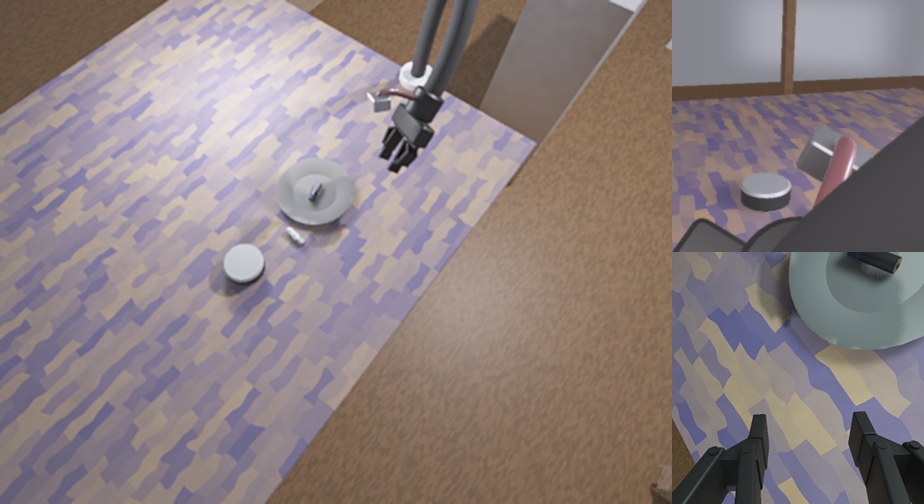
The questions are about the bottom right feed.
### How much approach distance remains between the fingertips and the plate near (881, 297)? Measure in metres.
0.129 m

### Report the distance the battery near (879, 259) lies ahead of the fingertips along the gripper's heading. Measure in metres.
0.135 m

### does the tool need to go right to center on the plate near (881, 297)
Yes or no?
yes

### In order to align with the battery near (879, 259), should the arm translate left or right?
right

